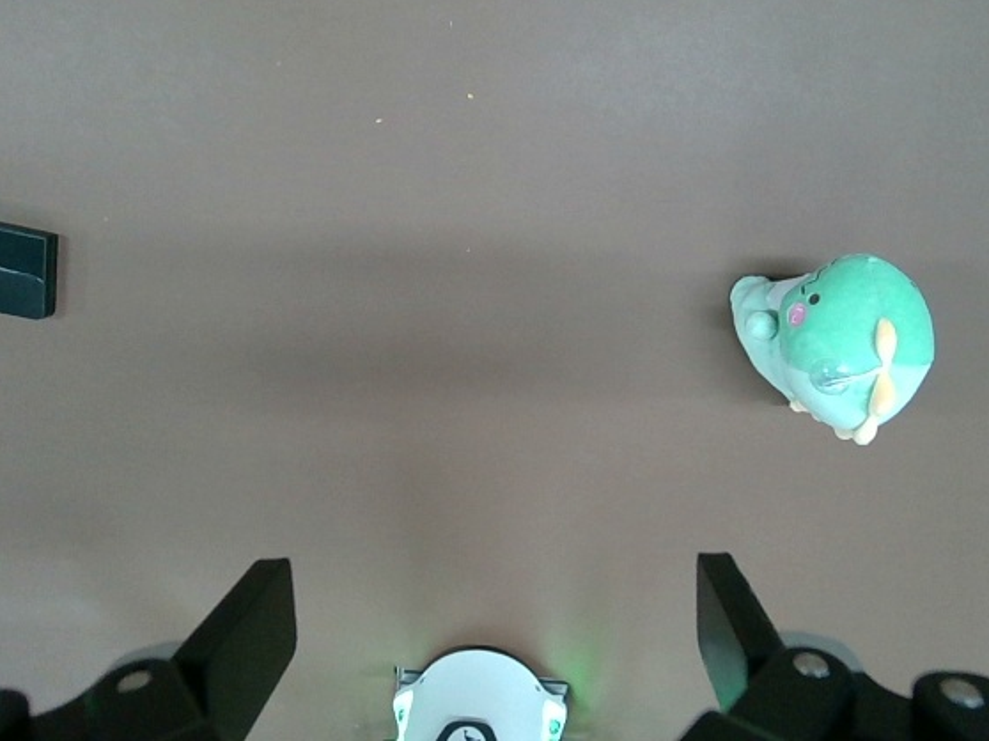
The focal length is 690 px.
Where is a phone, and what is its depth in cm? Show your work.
Position in the image: (15, 266)
Opposite edges: (11, 315), (14, 225)
Apparent span = √((14 - 11)² + (315 - 225)²) = 90 px
Actual span ≈ 8.7 cm
Distance from the camera = focal length · actual span / apparent span = 690 · 8.7 / 90 = 66.7 cm
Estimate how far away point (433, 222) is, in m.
0.624
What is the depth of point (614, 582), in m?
0.709
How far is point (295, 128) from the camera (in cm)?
60.8
